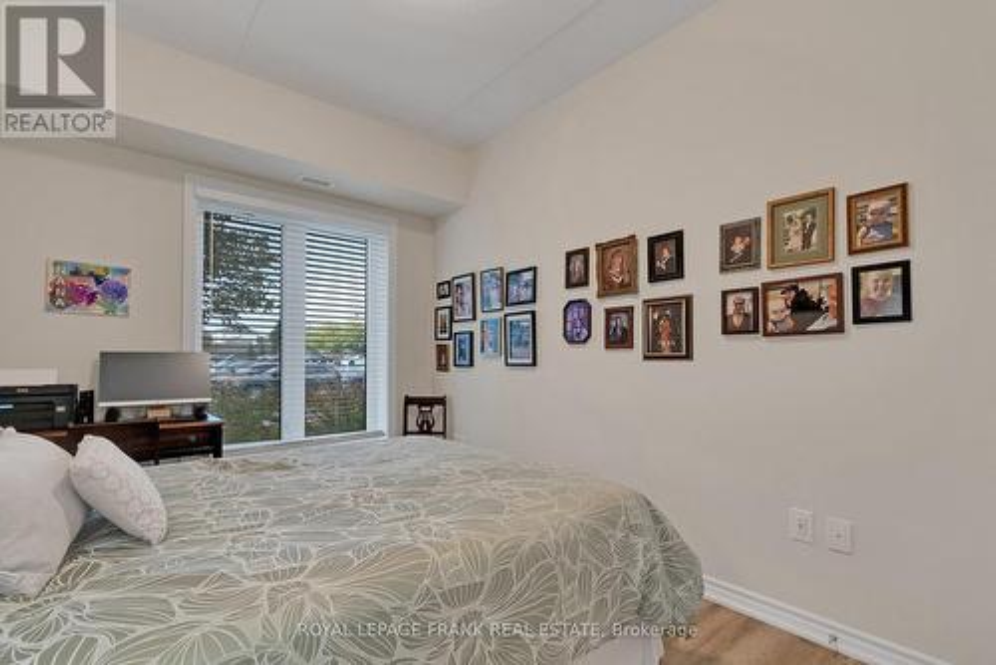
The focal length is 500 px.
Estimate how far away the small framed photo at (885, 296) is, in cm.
181.7
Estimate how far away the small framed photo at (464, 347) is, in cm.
388.1
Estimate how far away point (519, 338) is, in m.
3.379
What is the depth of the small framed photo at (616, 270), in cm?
277.0
